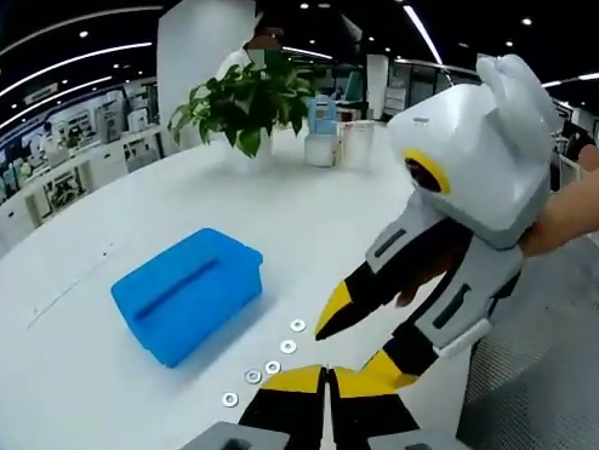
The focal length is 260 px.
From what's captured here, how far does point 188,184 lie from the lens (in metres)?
0.66

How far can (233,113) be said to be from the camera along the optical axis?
57.8cm

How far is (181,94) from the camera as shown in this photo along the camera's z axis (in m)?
2.52

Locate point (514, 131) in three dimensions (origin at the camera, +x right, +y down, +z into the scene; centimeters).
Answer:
(7.9, -3.7, 6.6)

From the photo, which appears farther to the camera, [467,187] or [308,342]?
[308,342]

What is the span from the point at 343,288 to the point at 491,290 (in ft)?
0.33

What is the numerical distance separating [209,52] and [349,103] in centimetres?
180.5

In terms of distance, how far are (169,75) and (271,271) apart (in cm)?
327.5

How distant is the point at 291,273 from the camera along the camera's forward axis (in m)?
0.34

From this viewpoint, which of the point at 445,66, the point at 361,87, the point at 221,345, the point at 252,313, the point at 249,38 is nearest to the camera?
the point at 221,345

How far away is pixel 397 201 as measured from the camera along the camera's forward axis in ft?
1.71

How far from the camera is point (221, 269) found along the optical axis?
0.35 metres

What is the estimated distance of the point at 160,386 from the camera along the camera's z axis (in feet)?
0.63

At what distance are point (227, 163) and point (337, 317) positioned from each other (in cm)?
74.3

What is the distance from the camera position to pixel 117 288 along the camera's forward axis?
244 millimetres

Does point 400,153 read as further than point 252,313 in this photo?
No

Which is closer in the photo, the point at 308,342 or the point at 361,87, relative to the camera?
the point at 308,342

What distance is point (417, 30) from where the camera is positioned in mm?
3262

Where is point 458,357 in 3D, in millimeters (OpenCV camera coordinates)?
(163, 137, 202)

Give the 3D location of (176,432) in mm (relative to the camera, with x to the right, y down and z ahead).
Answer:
(-119, 180, 153)

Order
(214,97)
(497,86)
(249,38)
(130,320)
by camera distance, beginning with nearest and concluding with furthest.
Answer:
(497,86) < (130,320) < (214,97) < (249,38)

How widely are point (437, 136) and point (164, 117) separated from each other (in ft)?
11.54

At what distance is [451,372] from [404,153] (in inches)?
8.75
